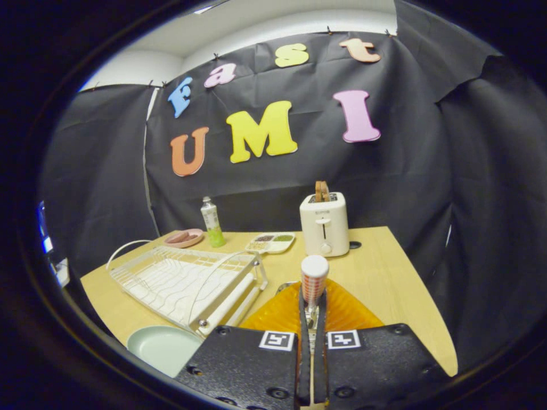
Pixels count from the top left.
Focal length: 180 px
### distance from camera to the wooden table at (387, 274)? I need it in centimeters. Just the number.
30.9

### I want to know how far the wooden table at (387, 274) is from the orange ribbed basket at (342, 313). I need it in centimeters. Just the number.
32.6

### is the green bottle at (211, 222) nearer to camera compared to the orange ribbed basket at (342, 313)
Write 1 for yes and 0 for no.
0

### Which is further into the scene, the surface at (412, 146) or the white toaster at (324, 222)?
surface at (412, 146)

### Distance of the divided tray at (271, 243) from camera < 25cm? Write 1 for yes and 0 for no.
0

